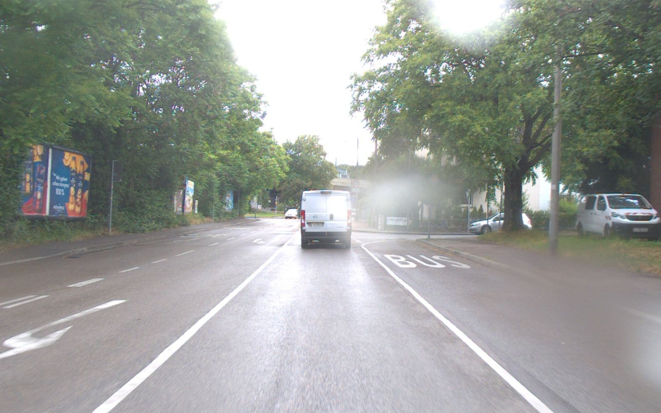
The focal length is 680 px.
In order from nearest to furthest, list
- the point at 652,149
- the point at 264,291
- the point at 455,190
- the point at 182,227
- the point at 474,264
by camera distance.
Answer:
the point at 264,291 < the point at 474,264 < the point at 652,149 < the point at 455,190 < the point at 182,227

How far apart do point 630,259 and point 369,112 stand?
18553 mm

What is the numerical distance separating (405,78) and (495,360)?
87.8 ft

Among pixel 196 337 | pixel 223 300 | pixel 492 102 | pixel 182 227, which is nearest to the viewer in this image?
pixel 196 337

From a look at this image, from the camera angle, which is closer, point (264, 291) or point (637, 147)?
point (264, 291)

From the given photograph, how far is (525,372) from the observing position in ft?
21.6

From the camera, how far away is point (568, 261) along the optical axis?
1937 cm

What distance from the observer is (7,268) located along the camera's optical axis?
56.1 feet

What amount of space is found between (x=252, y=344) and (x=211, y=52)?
11.1m

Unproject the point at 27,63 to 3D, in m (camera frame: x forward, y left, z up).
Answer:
(17.37, 7.66, 3.45)

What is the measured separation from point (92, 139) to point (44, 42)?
16.0 metres

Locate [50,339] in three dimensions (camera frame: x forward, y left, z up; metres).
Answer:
(8.00, 3.28, -1.48)

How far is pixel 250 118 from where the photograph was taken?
45129mm

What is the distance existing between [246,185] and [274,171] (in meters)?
4.39

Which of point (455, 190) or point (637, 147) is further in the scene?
point (455, 190)

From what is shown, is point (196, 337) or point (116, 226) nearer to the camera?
point (196, 337)

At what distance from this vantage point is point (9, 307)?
10.5 meters

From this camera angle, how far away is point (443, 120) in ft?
94.8

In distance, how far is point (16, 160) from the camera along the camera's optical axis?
22.0 metres

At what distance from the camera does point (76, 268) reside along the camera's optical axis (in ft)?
55.7

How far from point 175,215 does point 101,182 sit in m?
14.5

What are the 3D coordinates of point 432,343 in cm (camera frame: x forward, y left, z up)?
(797, -120, -154)

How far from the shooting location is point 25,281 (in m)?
14.1
